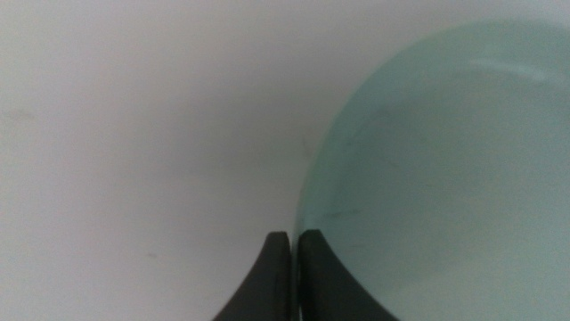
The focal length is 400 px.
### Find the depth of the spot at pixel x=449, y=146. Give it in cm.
Maybe 15.1cm.

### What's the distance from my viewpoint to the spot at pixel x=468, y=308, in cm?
About 14.3cm.

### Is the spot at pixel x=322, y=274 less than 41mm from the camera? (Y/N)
N

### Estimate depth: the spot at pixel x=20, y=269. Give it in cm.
13.4cm or so.

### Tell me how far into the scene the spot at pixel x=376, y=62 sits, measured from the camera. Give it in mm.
169mm or so.

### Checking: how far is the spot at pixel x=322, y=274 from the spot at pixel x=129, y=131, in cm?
Looks like 9.7cm.

